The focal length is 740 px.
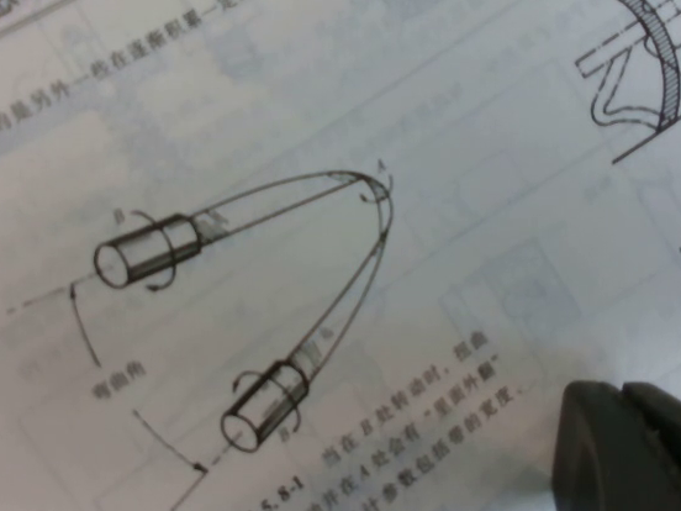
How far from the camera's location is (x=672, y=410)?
102 mm

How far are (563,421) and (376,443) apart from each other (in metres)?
0.028

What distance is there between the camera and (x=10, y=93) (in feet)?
0.364

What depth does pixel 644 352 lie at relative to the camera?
0.126 metres

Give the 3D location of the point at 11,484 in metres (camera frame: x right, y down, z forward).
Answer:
(-0.047, 0.033, 0.107)

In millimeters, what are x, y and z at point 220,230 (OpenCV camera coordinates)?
(-19, -4, 115)

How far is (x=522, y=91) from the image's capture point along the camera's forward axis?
0.125 meters

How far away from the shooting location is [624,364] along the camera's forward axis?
0.412ft

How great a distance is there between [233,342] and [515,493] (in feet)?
0.168

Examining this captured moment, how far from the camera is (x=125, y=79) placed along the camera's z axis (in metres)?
0.114

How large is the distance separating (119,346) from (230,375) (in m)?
0.017

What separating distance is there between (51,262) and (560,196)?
0.267 feet

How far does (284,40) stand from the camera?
0.119 m

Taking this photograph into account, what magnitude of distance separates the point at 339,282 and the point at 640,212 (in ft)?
0.172

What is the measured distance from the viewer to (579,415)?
10.4 cm

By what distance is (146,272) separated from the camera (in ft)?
0.369

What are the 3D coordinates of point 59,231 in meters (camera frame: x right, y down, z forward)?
(-0.042, -0.004, 0.111)
